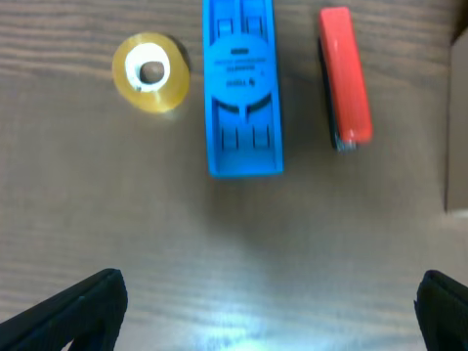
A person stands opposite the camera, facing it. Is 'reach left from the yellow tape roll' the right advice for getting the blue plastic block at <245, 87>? yes
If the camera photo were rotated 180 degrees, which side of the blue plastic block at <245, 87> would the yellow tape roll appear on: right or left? right
